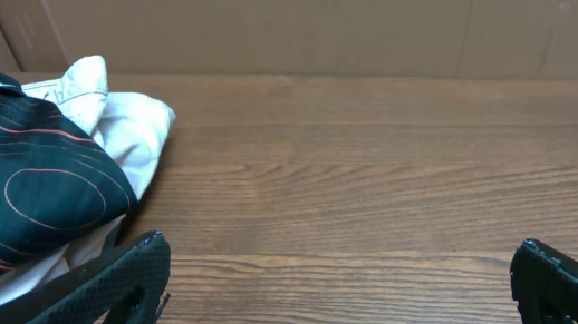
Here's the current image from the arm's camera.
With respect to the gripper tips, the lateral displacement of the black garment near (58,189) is 16.5 cm left.
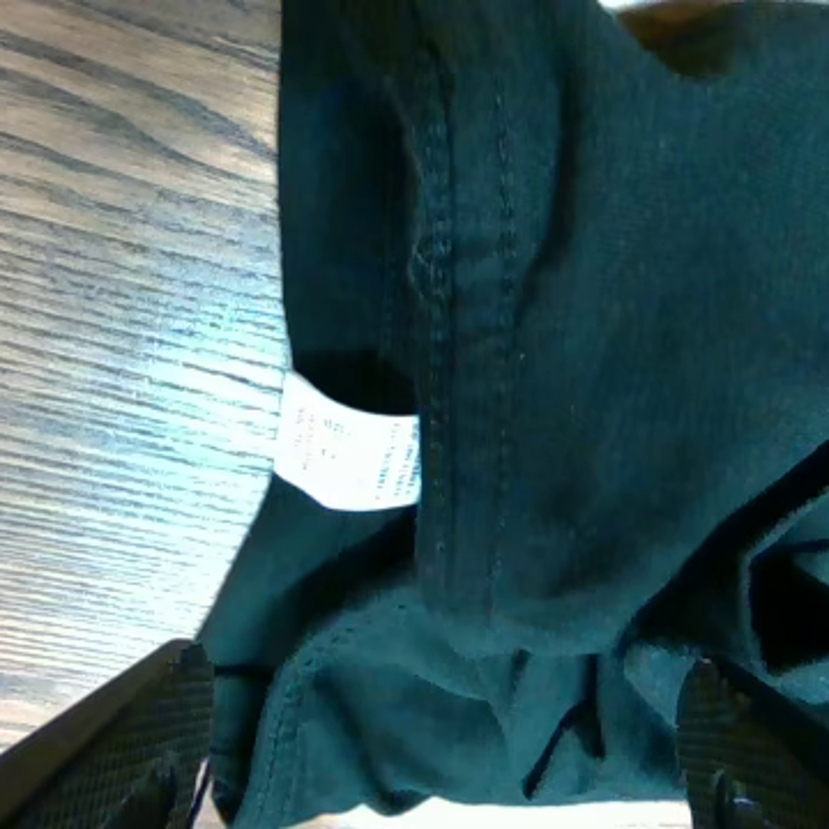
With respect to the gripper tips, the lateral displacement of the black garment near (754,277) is 4.6 cm right.
